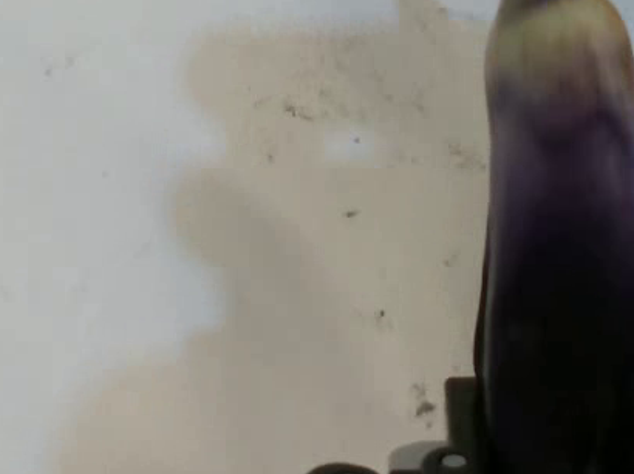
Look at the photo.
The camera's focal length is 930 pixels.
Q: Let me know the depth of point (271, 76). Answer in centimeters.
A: Around 28.5 cm.
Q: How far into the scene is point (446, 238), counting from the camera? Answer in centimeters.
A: Around 27.5 cm.
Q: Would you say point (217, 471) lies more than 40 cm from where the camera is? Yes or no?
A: No
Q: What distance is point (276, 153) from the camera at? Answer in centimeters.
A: Roughly 28.5 cm from the viewpoint.
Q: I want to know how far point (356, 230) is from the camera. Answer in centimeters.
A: 28.0 cm or so.
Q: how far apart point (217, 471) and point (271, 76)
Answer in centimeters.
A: They're about 12.3 cm apart.
